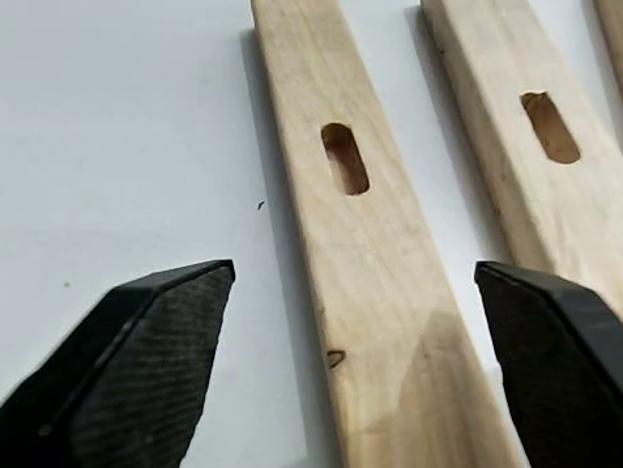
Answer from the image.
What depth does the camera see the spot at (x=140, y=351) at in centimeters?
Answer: 6.4cm
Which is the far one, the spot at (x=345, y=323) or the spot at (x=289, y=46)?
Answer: the spot at (x=289, y=46)
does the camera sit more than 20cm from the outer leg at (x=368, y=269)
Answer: no
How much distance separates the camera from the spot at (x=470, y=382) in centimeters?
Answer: 9.2cm
